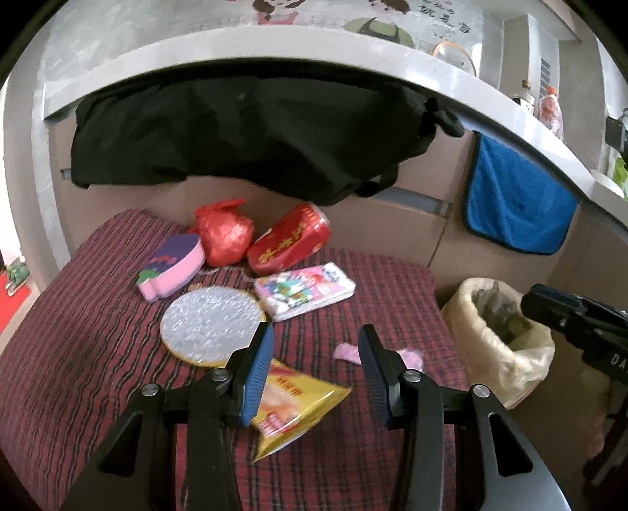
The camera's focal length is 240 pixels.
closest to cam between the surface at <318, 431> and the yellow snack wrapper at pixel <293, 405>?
Pretty sure it's the yellow snack wrapper at pixel <293, 405>.
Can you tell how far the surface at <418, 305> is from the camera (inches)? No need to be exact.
About 12 in.
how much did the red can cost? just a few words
can't tell from the photo
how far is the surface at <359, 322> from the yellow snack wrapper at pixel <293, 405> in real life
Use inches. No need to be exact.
Estimated: 6 in.
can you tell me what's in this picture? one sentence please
a gripper's black jaws reach over a dark red striped cloth surface holding a few small items, including a red can, a silvery round object and a yellow packet, with a lined bin off to the right.
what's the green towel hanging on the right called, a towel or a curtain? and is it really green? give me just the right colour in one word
blue
